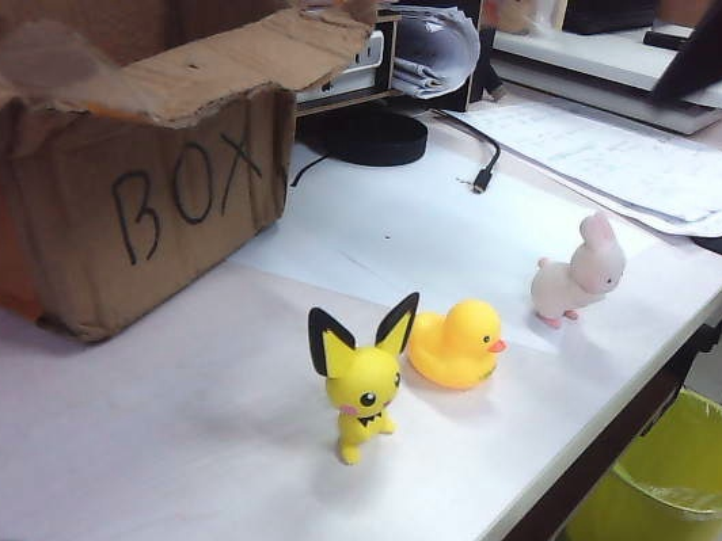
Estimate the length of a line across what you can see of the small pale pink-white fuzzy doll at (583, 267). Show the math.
Real size ≈ 6.1 cm
Opposite edges: (536, 311), (616, 238)
Apparent size = sqrt((616 - 536)^2 + (311 - 238)^2) = 108 px
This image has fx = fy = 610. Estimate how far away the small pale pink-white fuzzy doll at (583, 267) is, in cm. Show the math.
Depth = focal length * real size / apparent size = 610 * 6.1 / 108 = 34.5 cm
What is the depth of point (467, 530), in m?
0.245
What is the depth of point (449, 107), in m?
0.694
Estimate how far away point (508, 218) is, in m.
0.482
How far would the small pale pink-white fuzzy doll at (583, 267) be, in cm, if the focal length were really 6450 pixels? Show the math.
Depth = focal length * real size / apparent size = 6450 * 6.1 / 108 = 364.3 cm
